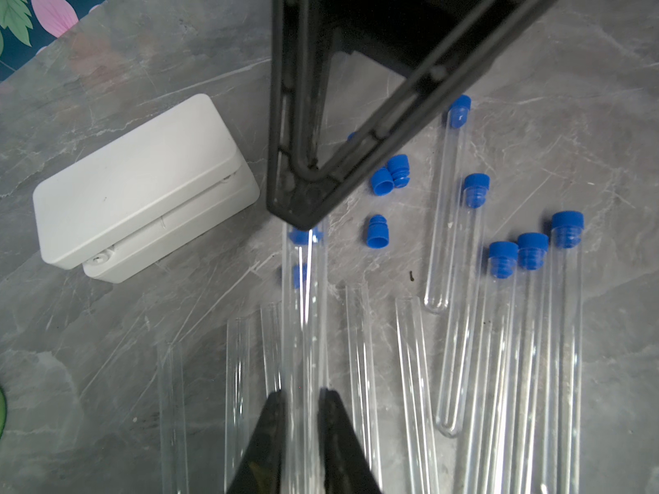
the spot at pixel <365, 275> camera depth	20.0 cm
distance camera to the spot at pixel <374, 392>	17.7 cm
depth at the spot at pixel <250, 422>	17.5 cm
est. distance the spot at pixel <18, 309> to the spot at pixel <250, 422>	21.7 cm
